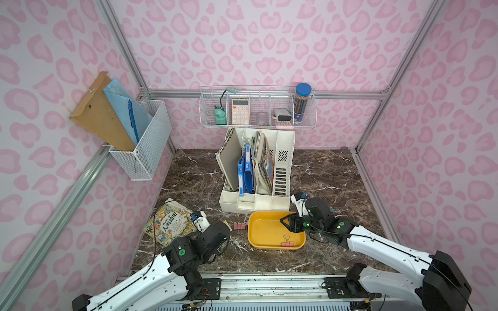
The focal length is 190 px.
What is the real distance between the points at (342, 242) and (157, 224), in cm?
80.3
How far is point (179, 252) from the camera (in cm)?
50.0
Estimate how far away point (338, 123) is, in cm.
113.3
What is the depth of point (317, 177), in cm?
109.1
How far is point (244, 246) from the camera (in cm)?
85.7
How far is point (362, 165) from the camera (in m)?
1.20
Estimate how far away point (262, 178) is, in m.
0.92
